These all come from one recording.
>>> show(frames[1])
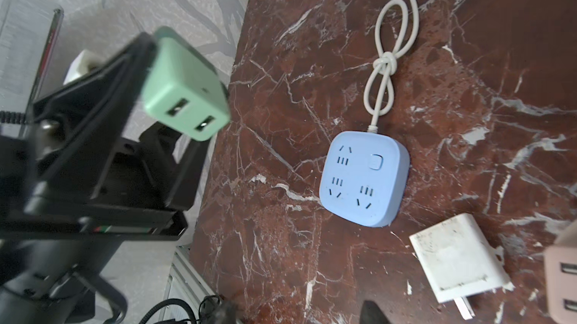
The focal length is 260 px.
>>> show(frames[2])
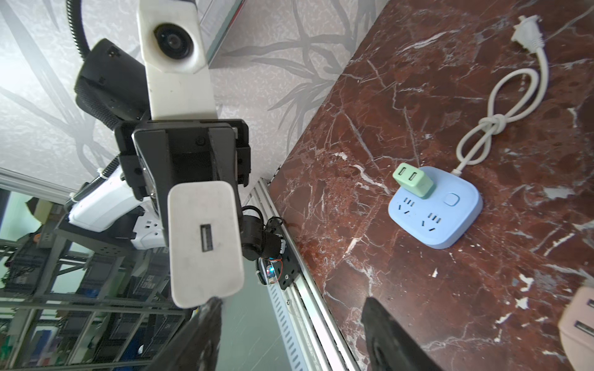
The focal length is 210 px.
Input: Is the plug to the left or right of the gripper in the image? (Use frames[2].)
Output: left
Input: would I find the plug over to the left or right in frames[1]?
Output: left
